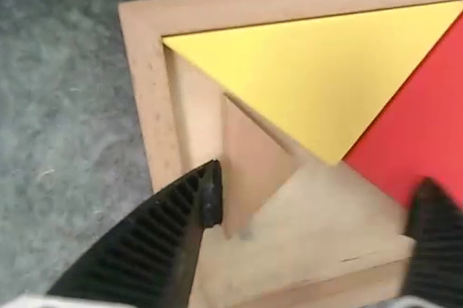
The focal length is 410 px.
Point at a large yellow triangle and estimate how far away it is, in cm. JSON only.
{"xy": [318, 76], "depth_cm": 13.2}
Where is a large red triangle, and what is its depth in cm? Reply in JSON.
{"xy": [416, 140], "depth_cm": 14.5}
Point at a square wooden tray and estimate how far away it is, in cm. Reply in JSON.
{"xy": [178, 100], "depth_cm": 12.7}
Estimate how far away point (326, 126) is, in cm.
13.8
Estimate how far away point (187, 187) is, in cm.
11.1
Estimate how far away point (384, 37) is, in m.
0.135
